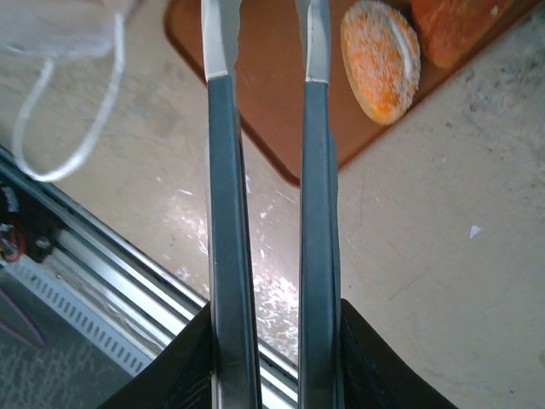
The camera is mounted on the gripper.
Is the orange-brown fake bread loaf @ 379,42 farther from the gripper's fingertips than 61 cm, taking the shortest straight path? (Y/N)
N
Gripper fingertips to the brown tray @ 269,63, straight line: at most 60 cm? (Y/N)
Y
